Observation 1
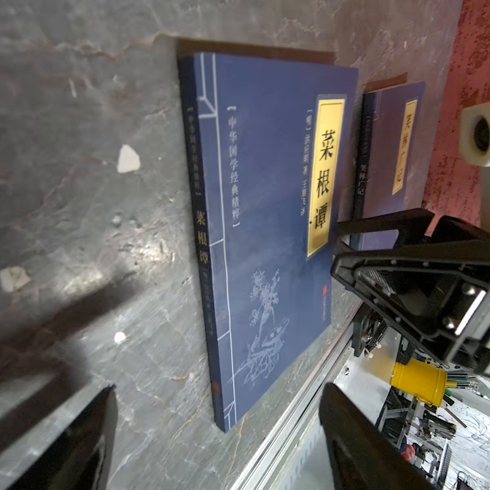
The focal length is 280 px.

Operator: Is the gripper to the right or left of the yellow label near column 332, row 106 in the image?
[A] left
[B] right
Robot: [A] left
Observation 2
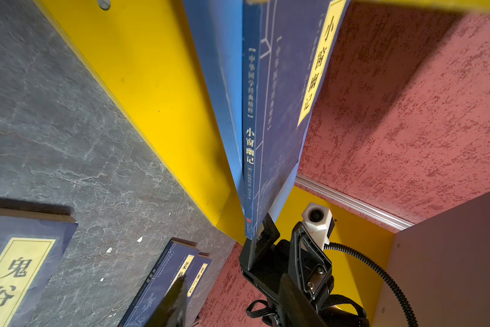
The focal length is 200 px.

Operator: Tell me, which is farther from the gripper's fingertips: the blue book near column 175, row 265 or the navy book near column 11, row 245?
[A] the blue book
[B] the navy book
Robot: [A] the blue book
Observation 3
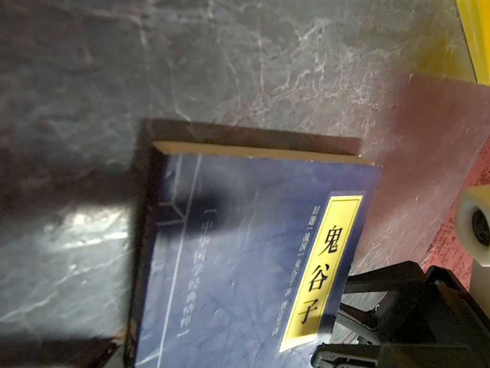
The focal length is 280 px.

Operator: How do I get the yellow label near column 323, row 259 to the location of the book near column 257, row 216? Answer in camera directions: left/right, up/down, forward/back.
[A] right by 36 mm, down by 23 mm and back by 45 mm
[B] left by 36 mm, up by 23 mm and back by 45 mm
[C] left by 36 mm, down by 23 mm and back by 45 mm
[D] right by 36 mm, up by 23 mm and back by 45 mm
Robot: [B] left by 36 mm, up by 23 mm and back by 45 mm
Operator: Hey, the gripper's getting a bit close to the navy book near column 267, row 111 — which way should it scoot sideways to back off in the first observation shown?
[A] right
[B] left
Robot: [B] left
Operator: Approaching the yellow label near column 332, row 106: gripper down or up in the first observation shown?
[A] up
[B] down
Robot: [A] up
